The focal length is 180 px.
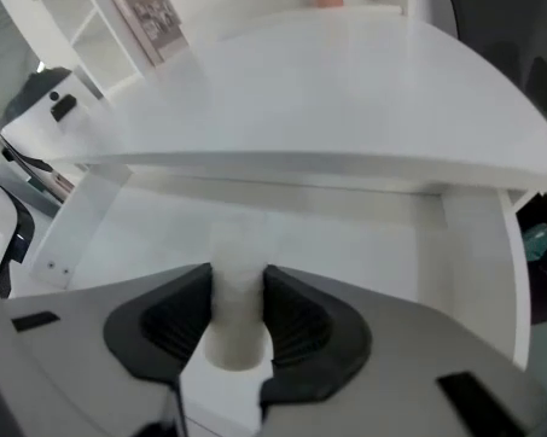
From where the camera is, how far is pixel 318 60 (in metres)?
0.15

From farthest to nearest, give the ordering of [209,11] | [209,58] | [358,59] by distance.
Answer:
1. [209,11]
2. [209,58]
3. [358,59]

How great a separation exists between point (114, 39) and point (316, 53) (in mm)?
902

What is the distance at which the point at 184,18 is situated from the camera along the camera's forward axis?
13.40 inches

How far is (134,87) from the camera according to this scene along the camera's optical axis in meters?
0.30

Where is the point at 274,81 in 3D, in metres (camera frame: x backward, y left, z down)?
(-0.143, -0.005, -0.129)

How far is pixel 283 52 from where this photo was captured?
0.571ft

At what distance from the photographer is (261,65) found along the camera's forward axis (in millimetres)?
167

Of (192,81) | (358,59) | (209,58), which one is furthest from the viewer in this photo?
(209,58)

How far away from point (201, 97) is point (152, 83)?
242 millimetres

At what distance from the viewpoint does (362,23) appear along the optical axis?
0.628ft

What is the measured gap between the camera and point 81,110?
0.53m

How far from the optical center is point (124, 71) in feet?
1.48

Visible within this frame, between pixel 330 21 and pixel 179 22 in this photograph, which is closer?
pixel 330 21

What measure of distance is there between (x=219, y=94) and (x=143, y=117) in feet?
0.41

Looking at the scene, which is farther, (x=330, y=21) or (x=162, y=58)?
(x=162, y=58)

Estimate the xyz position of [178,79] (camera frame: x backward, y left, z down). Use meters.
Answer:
(-0.220, 0.156, -0.230)

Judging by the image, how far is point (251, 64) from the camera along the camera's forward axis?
0.575 feet

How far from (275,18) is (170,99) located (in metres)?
0.41

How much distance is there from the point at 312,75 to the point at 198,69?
0.21m

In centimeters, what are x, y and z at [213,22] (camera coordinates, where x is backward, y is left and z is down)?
(-35.6, 17.5, -63.1)

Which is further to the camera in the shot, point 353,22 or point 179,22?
point 179,22

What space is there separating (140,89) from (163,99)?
186 mm
